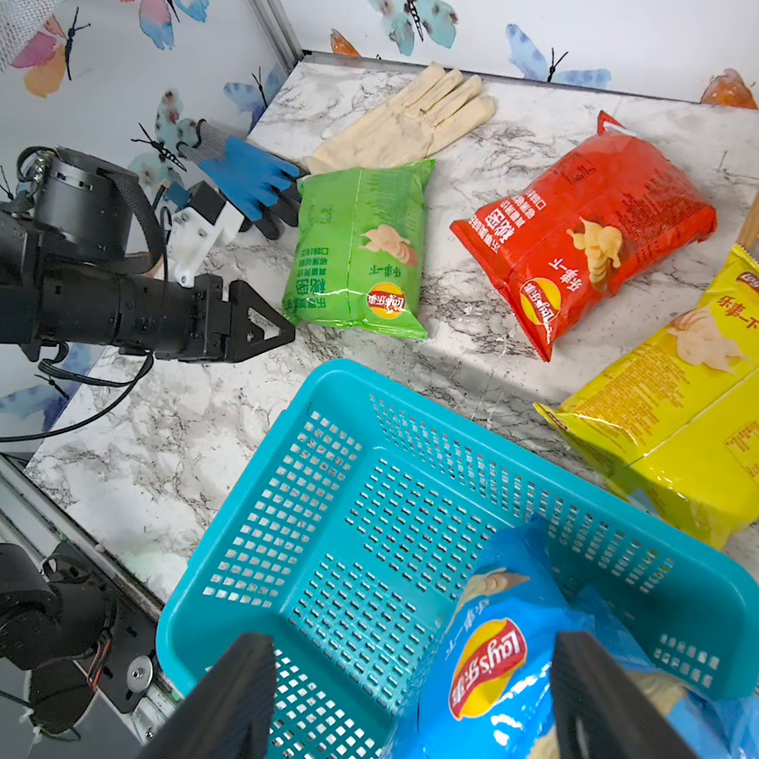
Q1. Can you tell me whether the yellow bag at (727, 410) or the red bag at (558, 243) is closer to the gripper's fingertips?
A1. yellow bag

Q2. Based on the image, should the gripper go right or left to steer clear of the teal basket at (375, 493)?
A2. right

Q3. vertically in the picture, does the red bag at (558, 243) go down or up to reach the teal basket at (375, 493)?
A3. down

